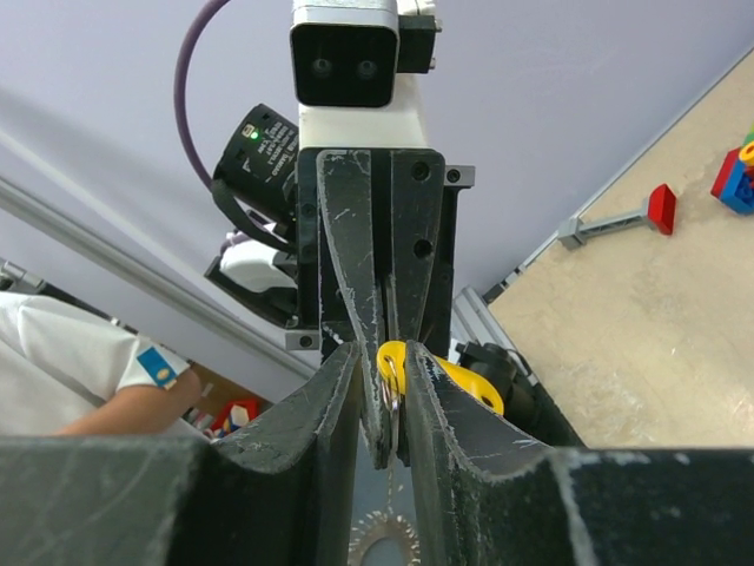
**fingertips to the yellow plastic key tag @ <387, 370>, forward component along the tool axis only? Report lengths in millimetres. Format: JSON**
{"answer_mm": 15}

